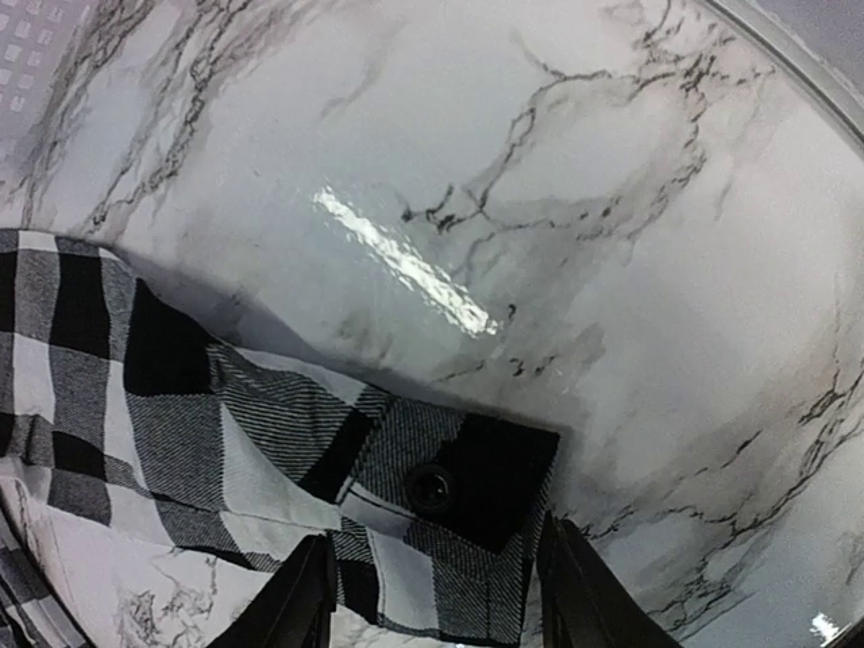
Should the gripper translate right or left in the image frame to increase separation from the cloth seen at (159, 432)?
Right.
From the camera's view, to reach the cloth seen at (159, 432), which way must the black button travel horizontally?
Left.
